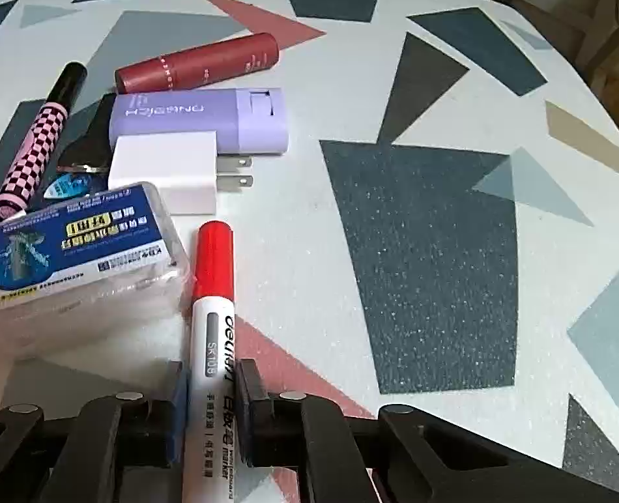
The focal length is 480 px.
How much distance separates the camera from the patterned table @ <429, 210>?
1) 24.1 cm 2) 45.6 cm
1)
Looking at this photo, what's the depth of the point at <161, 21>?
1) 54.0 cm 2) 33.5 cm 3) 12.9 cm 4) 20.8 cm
2)
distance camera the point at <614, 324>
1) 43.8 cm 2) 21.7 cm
2)
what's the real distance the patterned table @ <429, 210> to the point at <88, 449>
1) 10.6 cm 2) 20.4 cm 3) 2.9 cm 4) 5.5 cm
2)
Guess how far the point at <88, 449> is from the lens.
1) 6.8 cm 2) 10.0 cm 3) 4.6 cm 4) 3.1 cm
1)
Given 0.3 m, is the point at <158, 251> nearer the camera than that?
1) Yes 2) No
1)
